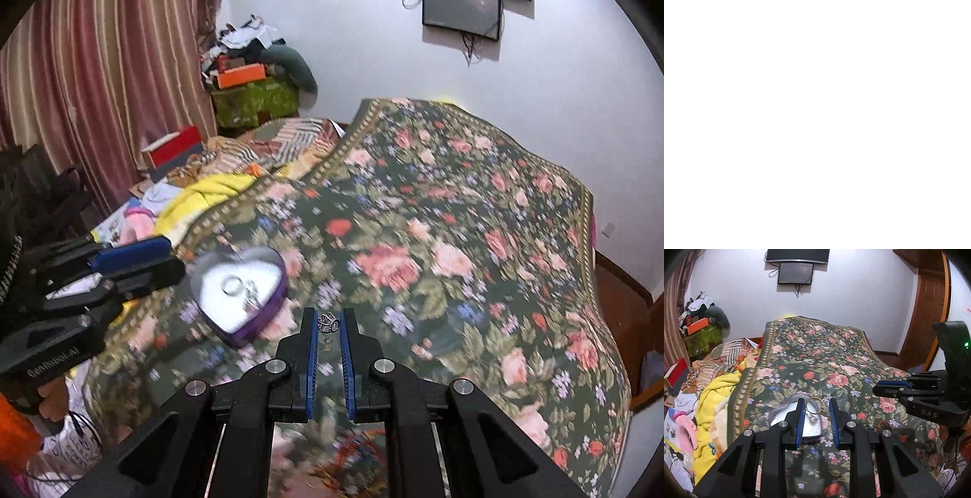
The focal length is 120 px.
Input: which is deeper pixel column 820, row 294 or pixel column 773, row 362
Tell me briefly.
Output: Probably pixel column 820, row 294.
Input: how far away is pixel column 801, row 302 from the camera in this shot
Give it in meters. Answer in a sentence.
Output: I'd estimate 1.27 meters.
Input: Estimate how far from the lens pixel column 849, row 461 is. Give it in meters. Tell me briefly.
Output: Estimated at 0.16 meters.
Input: How much distance separates the camera from pixel column 873, row 360? Give it in meters. Tell me briefly.
Output: Approximately 0.68 meters.
